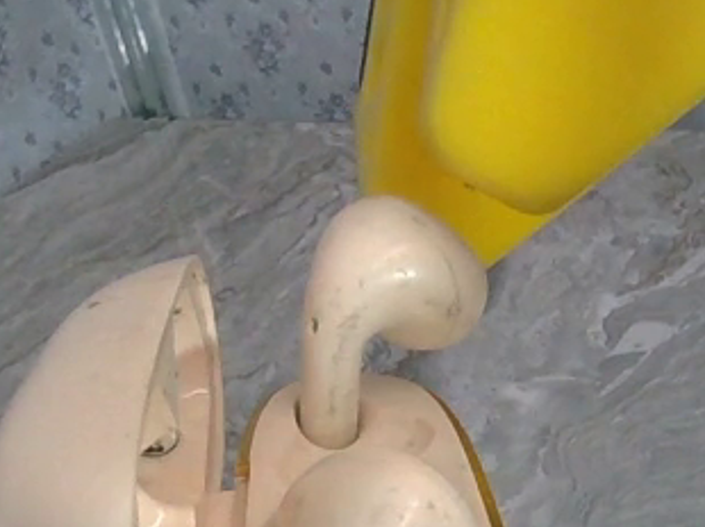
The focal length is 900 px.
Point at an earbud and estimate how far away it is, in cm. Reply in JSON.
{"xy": [392, 275], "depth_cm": 7.7}
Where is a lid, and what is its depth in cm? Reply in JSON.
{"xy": [101, 473], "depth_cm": 5.9}
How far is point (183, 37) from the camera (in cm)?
82.4
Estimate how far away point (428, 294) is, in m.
0.080
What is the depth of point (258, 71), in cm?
81.1
